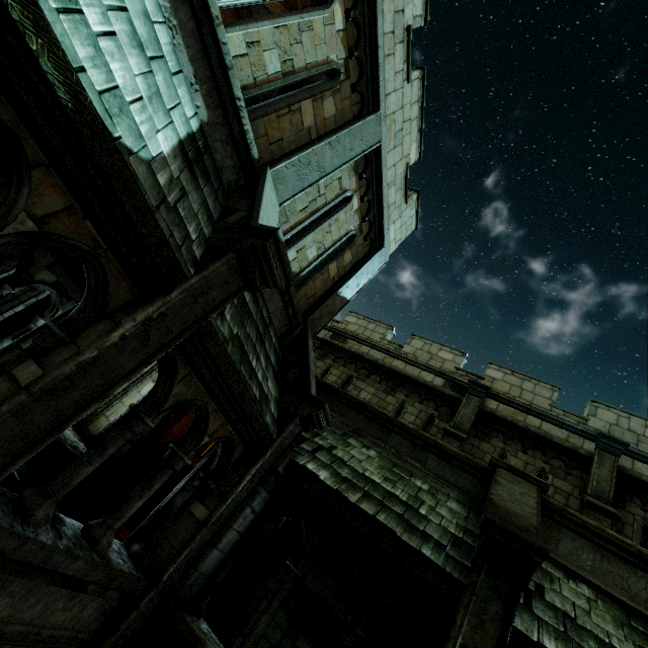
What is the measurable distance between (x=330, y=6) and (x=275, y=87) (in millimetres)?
1736

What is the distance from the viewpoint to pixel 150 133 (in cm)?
278

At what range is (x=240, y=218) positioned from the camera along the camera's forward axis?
13.2 ft

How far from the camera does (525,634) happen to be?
376 cm

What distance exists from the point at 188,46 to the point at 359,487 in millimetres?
6484

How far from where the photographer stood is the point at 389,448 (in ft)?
22.2

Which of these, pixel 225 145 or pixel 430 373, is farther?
pixel 430 373

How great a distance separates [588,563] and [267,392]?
572cm

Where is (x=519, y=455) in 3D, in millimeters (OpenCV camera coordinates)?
(5683, 3803, 9398)

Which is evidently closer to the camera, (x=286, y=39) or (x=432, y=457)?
(x=286, y=39)

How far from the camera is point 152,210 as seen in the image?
2.65m

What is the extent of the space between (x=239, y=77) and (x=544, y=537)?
850cm

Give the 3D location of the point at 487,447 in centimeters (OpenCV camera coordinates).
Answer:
(490, 369, 971)

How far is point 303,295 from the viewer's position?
281 inches

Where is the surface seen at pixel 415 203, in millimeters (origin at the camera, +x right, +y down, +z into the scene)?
(2753, -3635, 9734)

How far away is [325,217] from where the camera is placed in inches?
272

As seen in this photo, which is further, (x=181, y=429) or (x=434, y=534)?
(x=181, y=429)

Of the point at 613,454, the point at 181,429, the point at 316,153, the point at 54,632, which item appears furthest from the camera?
the point at 181,429

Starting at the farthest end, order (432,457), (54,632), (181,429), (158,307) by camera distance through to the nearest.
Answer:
(181,429) → (432,457) → (54,632) → (158,307)

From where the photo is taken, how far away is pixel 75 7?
2096mm

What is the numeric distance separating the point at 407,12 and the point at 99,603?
10.8m

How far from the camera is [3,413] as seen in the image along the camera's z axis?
2242 millimetres

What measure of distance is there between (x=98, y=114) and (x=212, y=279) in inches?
59.1
